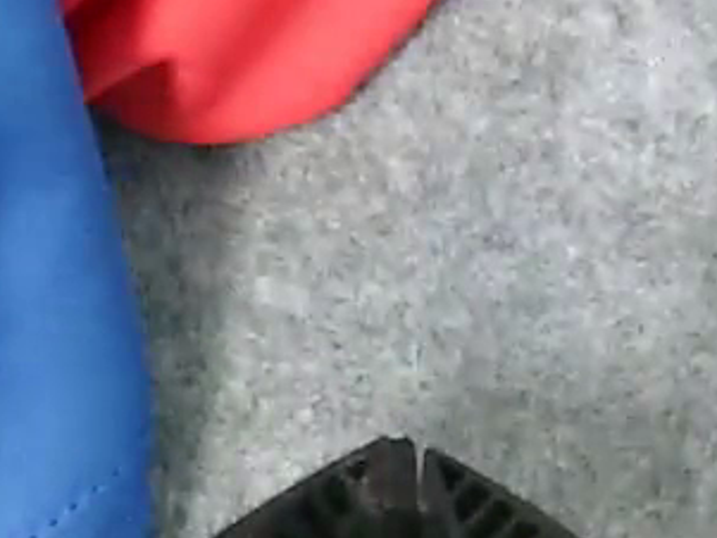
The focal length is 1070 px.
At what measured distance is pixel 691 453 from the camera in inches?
5.30

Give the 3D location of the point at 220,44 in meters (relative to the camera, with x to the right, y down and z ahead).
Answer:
(-0.016, -0.026, 0.129)

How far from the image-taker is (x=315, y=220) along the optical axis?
0.472ft

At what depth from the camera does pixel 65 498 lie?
4.32 inches

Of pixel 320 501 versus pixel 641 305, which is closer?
pixel 320 501

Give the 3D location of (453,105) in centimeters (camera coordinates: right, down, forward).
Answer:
(1.3, -2.2, 14.4)

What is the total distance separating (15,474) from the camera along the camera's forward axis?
0.351ft

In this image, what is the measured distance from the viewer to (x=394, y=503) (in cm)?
11.4

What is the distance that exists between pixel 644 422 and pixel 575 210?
1.16 inches

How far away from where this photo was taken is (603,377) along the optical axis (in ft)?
0.450

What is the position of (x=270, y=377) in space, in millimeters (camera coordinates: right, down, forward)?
(-11, 14, 142)

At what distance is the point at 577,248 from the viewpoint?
140mm

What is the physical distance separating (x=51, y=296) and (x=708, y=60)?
89 millimetres

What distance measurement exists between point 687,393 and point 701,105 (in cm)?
3.9

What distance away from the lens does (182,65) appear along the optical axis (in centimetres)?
12.8

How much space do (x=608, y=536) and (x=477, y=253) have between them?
0.133ft

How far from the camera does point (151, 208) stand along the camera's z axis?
0.480 feet

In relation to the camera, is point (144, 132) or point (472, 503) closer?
point (472, 503)

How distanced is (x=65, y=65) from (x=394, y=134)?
4.5 centimetres

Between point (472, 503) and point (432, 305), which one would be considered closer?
point (472, 503)

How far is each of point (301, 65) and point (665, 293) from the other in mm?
55
